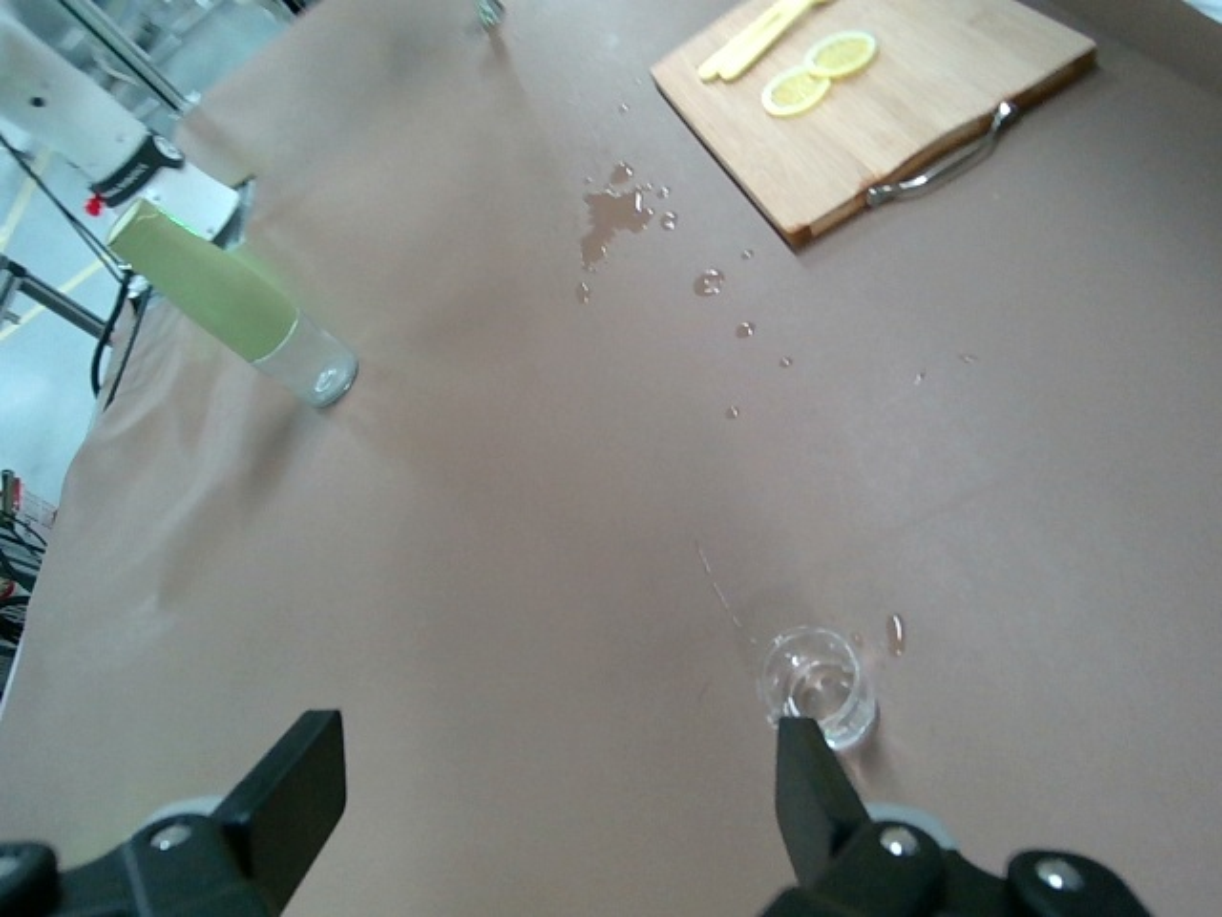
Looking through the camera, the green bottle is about 64.6 cm away.
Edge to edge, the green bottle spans 6.8 cm.
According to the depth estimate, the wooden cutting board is 53.7 cm from the camera.
